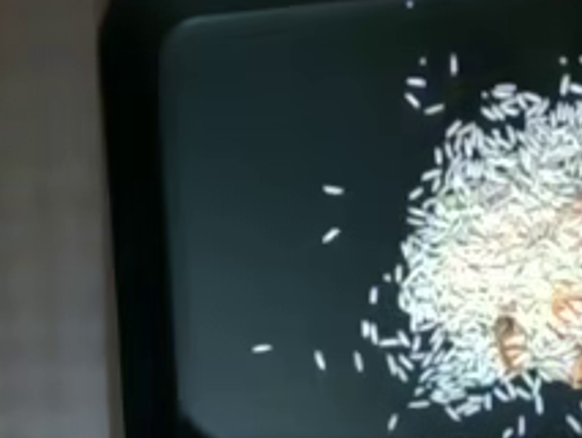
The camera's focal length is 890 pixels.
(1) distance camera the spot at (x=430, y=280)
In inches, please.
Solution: 11.9
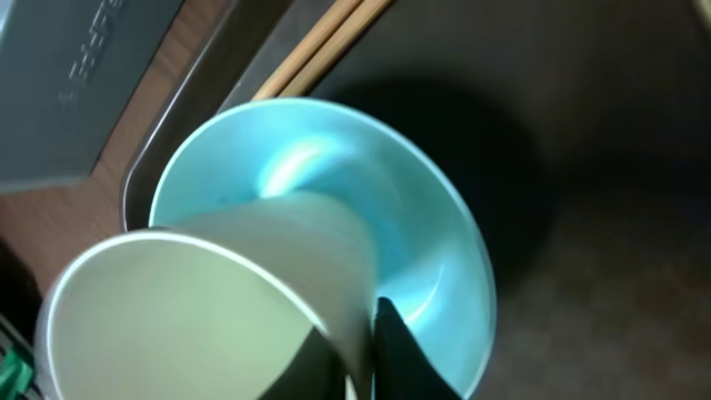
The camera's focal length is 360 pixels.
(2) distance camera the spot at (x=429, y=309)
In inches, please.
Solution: 5.5
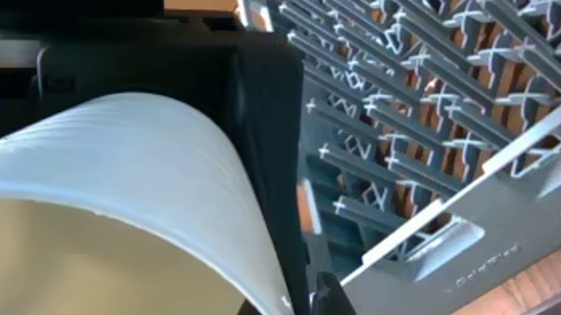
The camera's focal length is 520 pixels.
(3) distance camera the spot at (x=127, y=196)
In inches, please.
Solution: 2.7
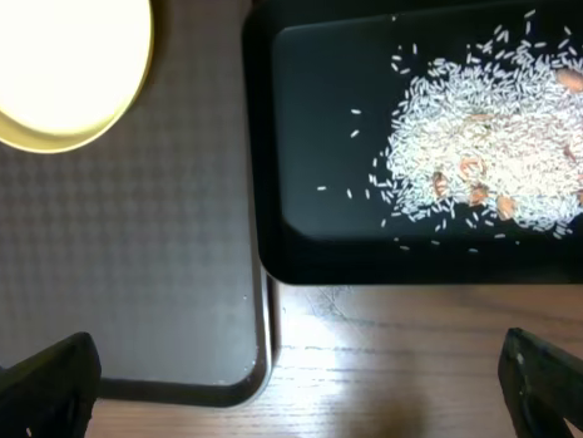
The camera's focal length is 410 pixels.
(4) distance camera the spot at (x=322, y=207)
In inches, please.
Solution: 11.9
